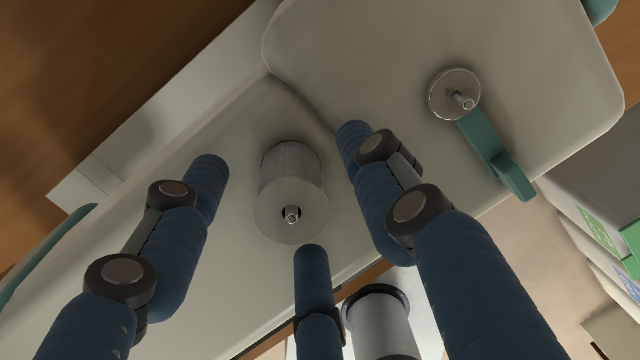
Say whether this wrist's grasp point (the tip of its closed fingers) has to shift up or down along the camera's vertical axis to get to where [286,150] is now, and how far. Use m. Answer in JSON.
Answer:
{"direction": "up", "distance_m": 0.023}

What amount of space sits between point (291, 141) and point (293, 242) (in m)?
0.05

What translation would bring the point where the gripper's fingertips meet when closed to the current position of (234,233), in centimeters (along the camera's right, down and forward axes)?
(-3.3, 1.8, 5.0)

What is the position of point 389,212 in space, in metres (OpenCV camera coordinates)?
(0.016, 0.007, 0.095)

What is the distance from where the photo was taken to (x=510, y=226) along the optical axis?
1484mm

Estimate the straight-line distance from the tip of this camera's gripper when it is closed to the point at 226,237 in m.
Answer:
0.07

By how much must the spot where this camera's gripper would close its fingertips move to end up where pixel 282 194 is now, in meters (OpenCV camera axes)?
(-0.003, -0.005, -0.009)

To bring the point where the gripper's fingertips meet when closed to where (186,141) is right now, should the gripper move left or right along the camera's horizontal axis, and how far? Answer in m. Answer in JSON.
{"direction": "left", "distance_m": 0.056}

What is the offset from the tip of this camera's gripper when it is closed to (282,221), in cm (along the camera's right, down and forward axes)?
(-0.4, 0.6, -0.4)

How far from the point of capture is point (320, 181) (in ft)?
0.56

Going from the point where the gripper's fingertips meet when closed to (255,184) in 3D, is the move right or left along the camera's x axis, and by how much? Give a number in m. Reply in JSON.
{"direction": "left", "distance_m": 0.021}

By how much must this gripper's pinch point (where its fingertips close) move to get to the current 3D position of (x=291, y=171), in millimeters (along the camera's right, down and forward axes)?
(0, -13, -3)

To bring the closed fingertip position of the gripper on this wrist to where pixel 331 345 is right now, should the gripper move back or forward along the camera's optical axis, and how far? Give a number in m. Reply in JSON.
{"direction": "back", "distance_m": 0.028}

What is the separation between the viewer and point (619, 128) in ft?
3.81

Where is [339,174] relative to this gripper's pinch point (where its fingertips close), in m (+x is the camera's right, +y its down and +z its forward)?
(0.021, -0.013, 0.040)

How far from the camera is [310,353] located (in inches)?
5.31

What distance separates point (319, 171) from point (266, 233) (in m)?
0.04

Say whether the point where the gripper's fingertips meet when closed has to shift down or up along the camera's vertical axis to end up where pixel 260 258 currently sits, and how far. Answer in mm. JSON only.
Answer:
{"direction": "down", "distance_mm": 32}

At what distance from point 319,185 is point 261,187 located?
23 mm

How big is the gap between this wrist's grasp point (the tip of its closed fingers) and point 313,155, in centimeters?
3.4
